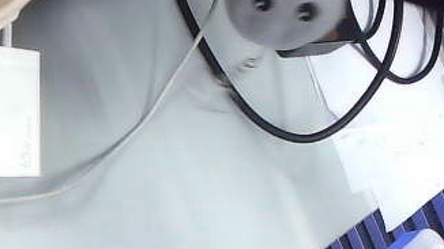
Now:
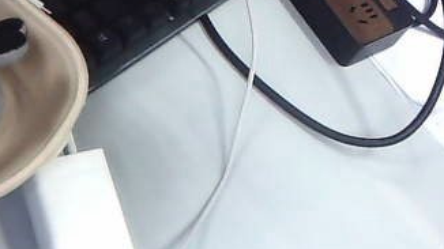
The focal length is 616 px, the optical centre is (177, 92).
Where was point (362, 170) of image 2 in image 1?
[267, 157]
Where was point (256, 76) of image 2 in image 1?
[203, 38]
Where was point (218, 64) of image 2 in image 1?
[170, 12]
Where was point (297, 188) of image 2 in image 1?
[206, 154]
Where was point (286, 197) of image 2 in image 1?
[193, 160]
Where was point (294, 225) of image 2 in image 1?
[193, 188]
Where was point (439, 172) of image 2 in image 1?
[330, 180]
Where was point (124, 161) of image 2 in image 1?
[52, 73]
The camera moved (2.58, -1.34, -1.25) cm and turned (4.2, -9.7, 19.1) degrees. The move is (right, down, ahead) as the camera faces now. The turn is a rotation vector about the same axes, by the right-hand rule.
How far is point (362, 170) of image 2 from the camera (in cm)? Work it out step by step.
In image 1: (267, 157)
Lens distortion: small
With the camera's turn undone = (267, 157) rotated by (-4.2, 9.7, -19.1) degrees = (402, 153)
Parallax in x = 402 - 362 = 40 px
Pixels from centre = 402 - 177 = 225 px
Depth = (focal length * move right - pixels from centre * move ahead) / parallax = (616 * 2.58 - 225 * (-1.25)) / 40 = (1589.28 - (-281.25)) / 40 = 1870.53 / 40 = 46.8 cm
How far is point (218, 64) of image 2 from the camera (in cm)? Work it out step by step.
In image 1: (170, 12)
Lens distortion: small
With the camera's turn undone = (170, 12) rotated by (-4.2, 9.7, -19.1) degrees = (254, 46)
Parallax in x = 254 - 218 = 36 px
Pixels from centre = 254 - 177 = 77 px
Depth = (focal length * move right - pixels from centre * move ahead) / parallax = (616 * 2.58 - 77 * (-1.25)) / 36 = (1589.28 - (-96.25)) / 36 = 1685.53 / 36 = 46.8 cm
